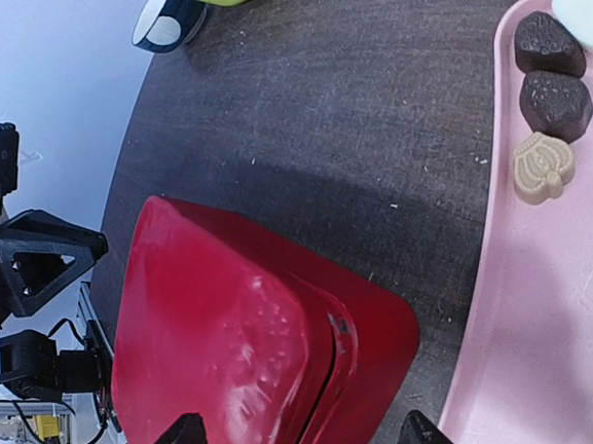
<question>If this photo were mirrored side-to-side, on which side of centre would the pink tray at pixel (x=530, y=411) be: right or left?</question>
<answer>Left</answer>
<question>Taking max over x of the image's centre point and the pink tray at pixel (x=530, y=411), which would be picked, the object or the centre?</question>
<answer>The object</answer>
